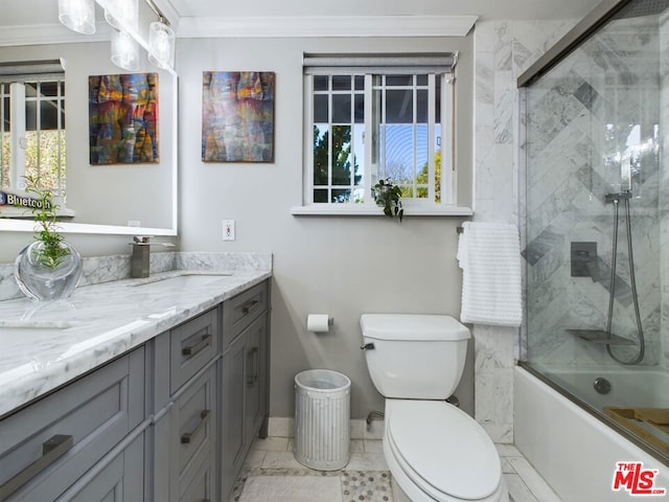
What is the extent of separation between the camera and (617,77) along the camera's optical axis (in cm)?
137

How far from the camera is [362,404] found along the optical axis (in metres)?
1.70

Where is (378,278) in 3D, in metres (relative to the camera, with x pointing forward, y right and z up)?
(1.70, 0.24, -0.15)

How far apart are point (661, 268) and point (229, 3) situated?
7.72 feet

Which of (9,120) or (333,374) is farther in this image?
(333,374)

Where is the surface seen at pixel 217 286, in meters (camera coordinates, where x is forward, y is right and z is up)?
(1.14, -0.43, -0.13)

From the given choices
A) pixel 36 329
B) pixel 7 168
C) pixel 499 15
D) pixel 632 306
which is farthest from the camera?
pixel 499 15

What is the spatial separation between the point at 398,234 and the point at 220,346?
1.07 meters

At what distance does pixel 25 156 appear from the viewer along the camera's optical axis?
0.92 metres

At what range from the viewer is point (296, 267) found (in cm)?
171

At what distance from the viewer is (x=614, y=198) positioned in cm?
138

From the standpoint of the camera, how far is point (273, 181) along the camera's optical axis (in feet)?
5.62

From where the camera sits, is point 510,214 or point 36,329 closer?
point 36,329

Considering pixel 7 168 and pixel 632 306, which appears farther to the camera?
pixel 632 306

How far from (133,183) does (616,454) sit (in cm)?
217

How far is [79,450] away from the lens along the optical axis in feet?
1.57

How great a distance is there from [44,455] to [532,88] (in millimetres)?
2222

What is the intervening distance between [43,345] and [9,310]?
0.44 meters

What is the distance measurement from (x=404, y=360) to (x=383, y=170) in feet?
3.37

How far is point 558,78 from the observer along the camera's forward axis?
1.54 m

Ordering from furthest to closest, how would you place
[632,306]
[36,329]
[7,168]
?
1. [632,306]
2. [7,168]
3. [36,329]

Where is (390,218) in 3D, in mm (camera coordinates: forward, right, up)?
(1696, 306, 180)

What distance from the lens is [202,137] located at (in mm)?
1713
